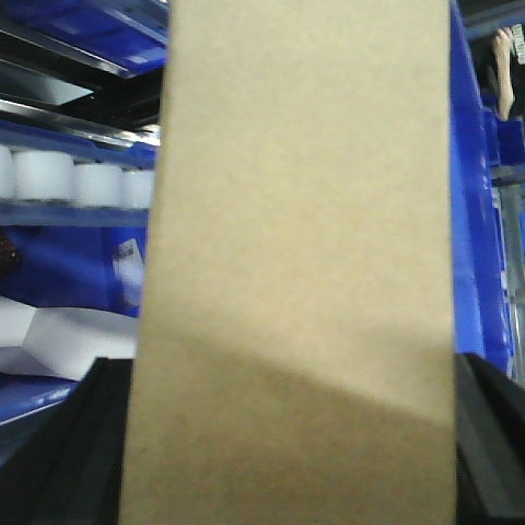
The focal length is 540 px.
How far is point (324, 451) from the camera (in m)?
0.09
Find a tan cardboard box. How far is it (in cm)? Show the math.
Position in the image: (296, 219)
Endpoints: (148, 262), (451, 262)
Span in the image = 451 - 148 = 303 px
Physical span: about 5.1 cm
Depth = focal length * physical span / span in the image = 540 * 5.1 / 303 = 9.1 cm
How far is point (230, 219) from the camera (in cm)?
9.3
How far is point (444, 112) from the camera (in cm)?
9.4
